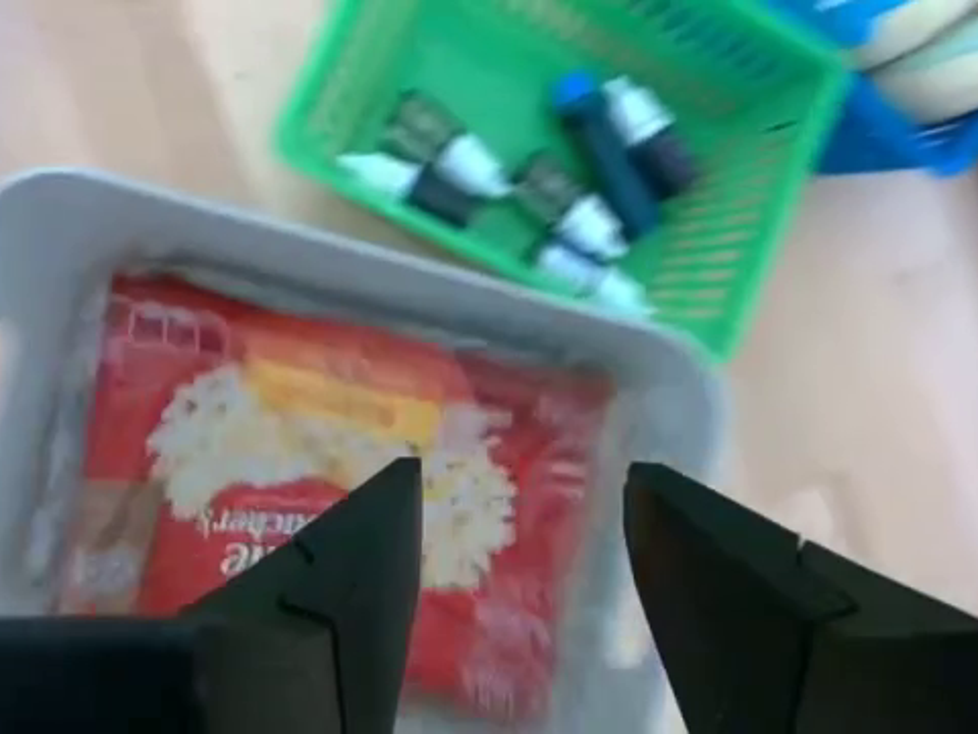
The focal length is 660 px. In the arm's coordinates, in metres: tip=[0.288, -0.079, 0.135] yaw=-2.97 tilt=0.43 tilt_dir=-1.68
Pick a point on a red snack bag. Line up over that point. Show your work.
Red snack bag: pixel (320, 474)
Going straight down, the gripper lands at: (446, 446)
Gap right in the picture ≈ -0.041 m
Gap up in the picture ≈ -0.009 m
Picture right, in the arm's axes = (cos(yaw), sin(yaw)) = (cos(-2.97), sin(-2.97)) = (-0.985, -0.171)
Picture up, in the arm's axes = (-sin(yaw), cos(yaw)) = (0.171, -0.985)
Move = gap right × picture right + gap up × picture up = -0.041 × (-0.985, -0.171) + (-0.009) × (0.171, -0.985) = (0.039, 0.016) m
Target = tip + move = (0.288, -0.079) + (0.039, 0.016) = (0.327, -0.063) m
Distance to move = √(0.039² + 0.016²) = 0.042 m
Lined up before moving (within 0.02 m)? 0.042 ≥ 0.02, so no
